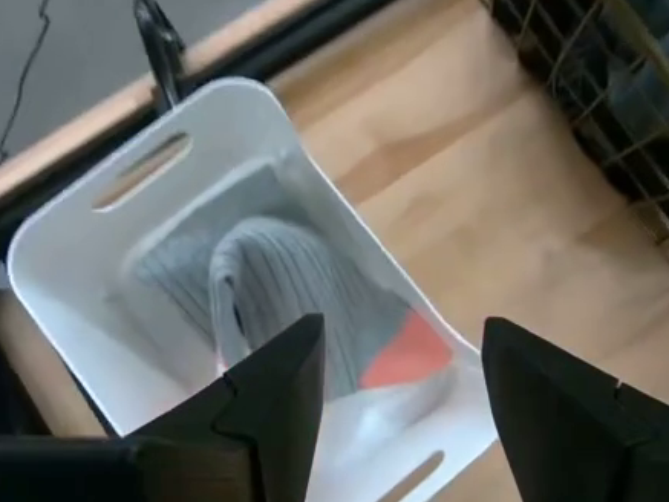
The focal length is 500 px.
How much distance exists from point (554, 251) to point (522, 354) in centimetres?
23.0

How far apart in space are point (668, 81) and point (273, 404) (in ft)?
0.622

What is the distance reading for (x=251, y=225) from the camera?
238 mm

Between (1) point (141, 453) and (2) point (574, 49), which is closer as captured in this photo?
(1) point (141, 453)

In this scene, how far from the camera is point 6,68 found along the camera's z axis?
1.294 metres

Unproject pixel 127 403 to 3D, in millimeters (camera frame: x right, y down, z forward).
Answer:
(-89, 66, 218)

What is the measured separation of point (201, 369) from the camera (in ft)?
0.917

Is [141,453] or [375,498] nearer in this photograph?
[141,453]

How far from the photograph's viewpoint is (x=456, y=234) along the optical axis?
0.293 metres

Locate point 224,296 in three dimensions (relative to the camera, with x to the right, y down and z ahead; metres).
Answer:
(-0.050, 0.021, 0.227)

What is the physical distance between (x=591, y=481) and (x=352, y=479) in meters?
0.223

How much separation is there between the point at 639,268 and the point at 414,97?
0.559 ft

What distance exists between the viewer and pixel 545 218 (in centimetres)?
29.2

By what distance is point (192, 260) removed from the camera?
270 millimetres

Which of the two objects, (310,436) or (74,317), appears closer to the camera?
(310,436)

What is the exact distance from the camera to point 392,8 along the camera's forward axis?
31.6 centimetres

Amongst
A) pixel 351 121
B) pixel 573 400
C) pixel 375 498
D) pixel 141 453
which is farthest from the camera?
pixel 351 121

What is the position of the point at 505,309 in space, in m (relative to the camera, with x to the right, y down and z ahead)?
(0.101, 0.035, 0.285)

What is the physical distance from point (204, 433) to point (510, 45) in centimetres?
31.8

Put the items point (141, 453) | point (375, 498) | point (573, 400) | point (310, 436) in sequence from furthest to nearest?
point (375, 498), point (310, 436), point (573, 400), point (141, 453)

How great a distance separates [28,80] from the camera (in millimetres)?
1286

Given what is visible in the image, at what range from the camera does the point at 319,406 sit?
95 mm

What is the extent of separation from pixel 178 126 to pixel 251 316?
9.4 cm
